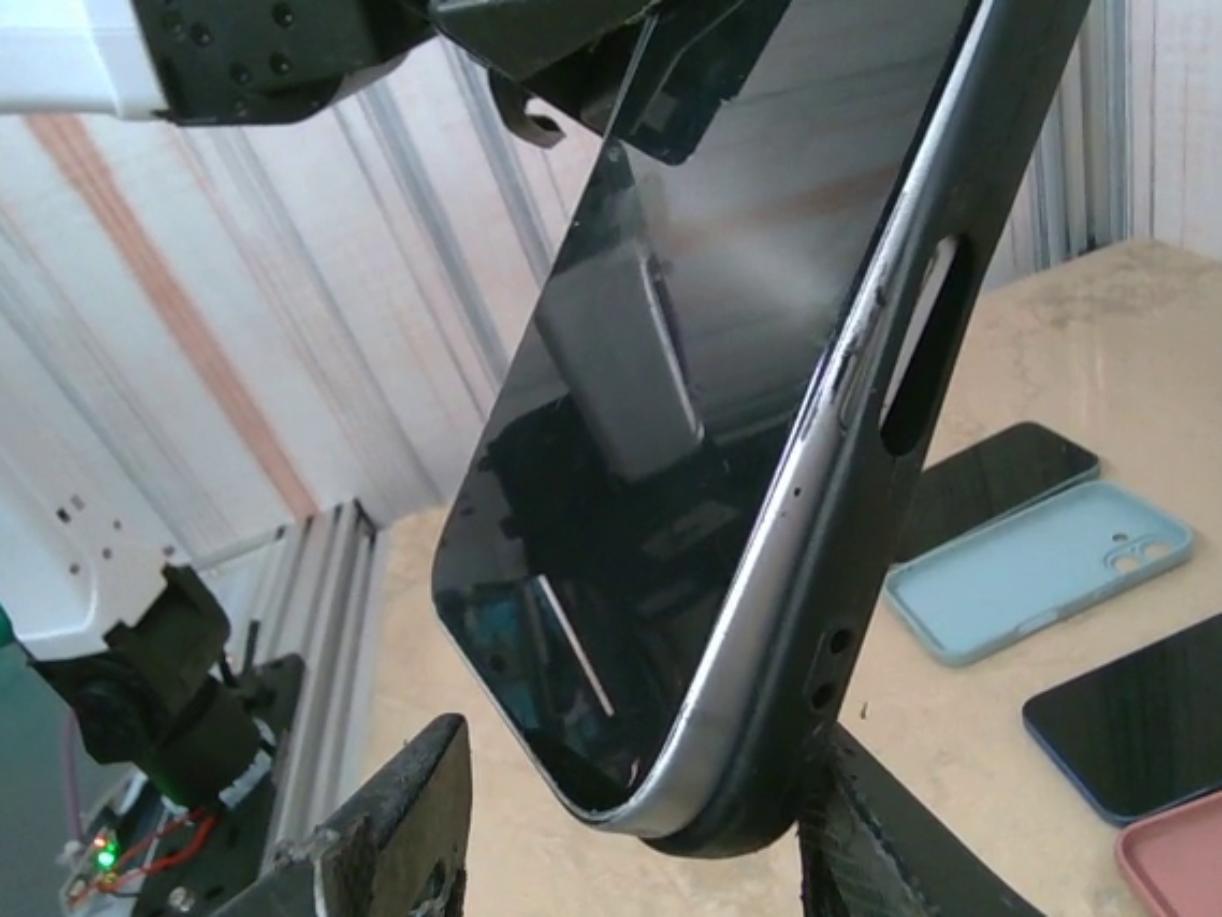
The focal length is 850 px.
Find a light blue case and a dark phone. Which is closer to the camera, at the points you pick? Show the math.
Light blue case: pixel (1092, 542), depth ~ 46.0 cm
Dark phone: pixel (1025, 462), depth ~ 52.4 cm
Compare the depths: 46.0 < 52.4
Closer to the camera: light blue case
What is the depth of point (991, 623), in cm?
43.8
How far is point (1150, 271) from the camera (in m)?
0.68
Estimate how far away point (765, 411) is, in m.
0.07
